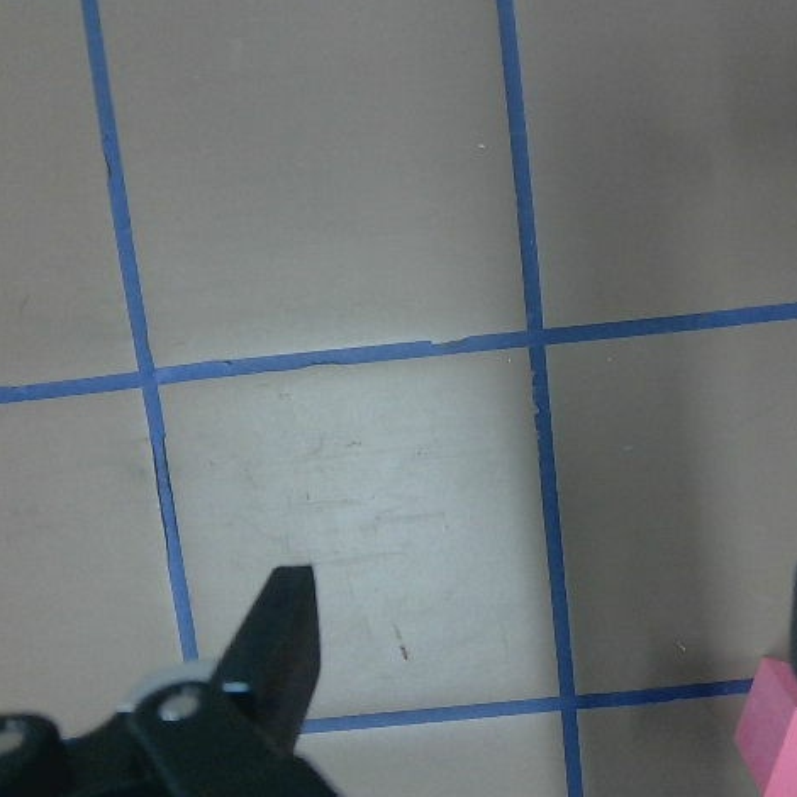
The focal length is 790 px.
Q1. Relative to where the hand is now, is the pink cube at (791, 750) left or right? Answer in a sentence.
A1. It's right for the pink cube at (791, 750).

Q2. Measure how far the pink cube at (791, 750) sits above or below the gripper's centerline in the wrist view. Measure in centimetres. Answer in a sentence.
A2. That's 21.9 centimetres down, gripper frame.

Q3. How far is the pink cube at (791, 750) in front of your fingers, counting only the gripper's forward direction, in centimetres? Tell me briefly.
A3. 24.7 centimetres or so.

